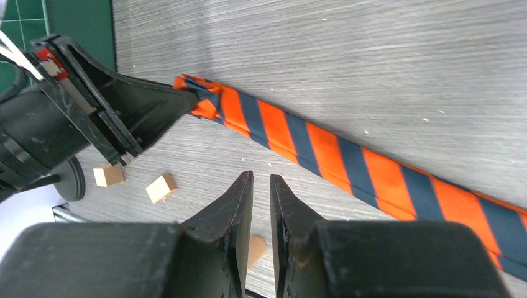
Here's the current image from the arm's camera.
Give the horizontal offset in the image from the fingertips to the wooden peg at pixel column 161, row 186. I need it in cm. Roughly 14.0 centimeters to the left for the wooden peg at pixel column 161, row 186.
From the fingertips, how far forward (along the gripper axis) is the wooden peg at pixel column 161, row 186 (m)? Approx. 0.114 meters.
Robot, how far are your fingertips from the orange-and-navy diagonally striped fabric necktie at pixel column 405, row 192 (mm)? Close to 133 millimeters.
